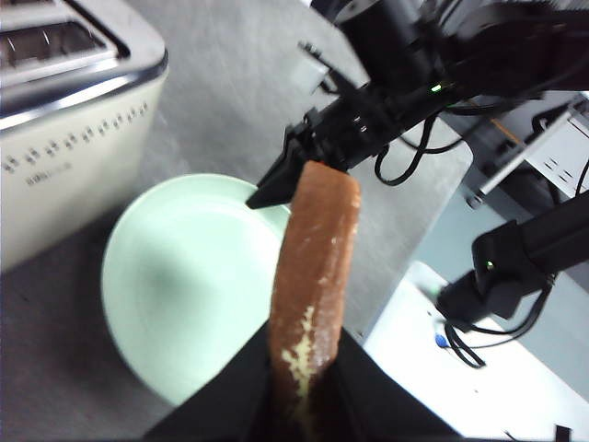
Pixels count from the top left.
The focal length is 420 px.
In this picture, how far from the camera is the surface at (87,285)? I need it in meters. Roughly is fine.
0.38 meters
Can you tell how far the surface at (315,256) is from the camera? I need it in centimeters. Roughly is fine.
8 centimeters
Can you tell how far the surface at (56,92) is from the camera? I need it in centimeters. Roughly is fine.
25 centimeters
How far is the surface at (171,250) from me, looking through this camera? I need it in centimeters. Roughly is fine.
43 centimeters
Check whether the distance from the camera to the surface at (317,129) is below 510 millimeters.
yes
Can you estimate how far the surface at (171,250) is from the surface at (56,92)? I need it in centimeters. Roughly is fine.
21 centimeters
